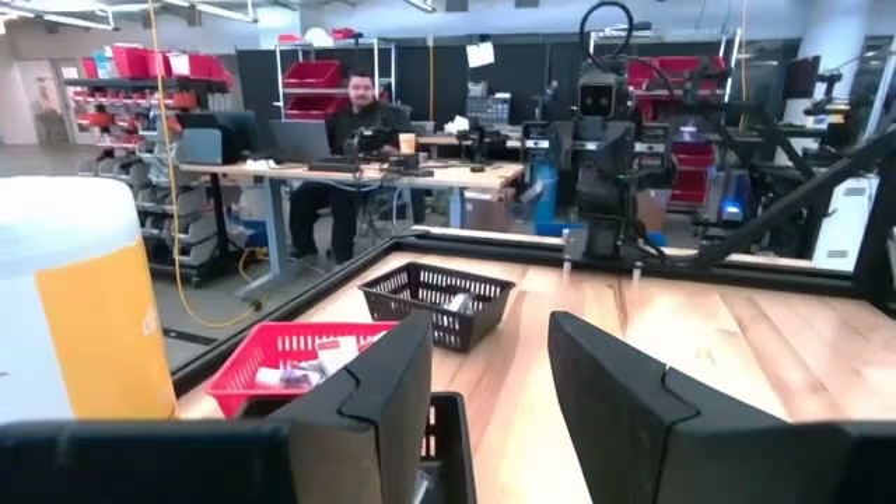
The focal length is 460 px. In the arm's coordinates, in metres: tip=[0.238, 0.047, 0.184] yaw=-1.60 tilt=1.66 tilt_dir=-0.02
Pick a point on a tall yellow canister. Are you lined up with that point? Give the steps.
Tall yellow canister: pixel (81, 347)
Going straight down, the gripper lands: below the picture
Gap right in the picture ≈ -0.178 m
Gap up in the picture ≈ 0.084 m
Picture right, in the arm's axes = (cos(yaw), sin(yaw)) = (cos(-1.60), sin(-1.60)) = (-0.029, -1.000)
Picture up, in the arm's axes = (-sin(yaw), cos(yaw)) = (1.000, -0.029)
Move = gap right * picture right + gap up * picture up = -0.178 * (-0.029, -1.000) + 0.084 * (1.000, -0.029) = (0.089, 0.176) m
Target = tip + move = (0.238, 0.047) + (0.089, 0.176) = (0.327, 0.223) m
Distance to move = sqrt(0.089^2 + 0.176^2) = 0.197 m
Lined up (within 0.02 m)? 0.197 >= 0.02, so no
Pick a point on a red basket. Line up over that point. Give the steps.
Red basket: pixel (277, 343)
Going straight down, the gripper lands: below the picture
Gap right in the picture ≈ -0.172 m
Gap up in the picture ≈ 0.289 m
Picture right, in the arm's axes = (cos(yaw), sin(yaw)) = (cos(-1.60), sin(-1.60)) = (-0.029, -1.000)
Picture up, in the arm's axes = (-sin(yaw), cos(yaw)) = (1.000, -0.029)
Move = gap right * picture right + gap up * picture up = -0.172 * (-0.029, -1.000) + 0.289 * (1.000, -0.029) = (0.294, 0.164) m
Target = tip + move = (0.238, 0.047) + (0.294, 0.164) = (0.532, 0.211) m
Distance to move = sqrt(0.294^2 + 0.164^2) = 0.337 m
Lined up to begin with (within 0.02 m)? 0.337 >= 0.02, so no
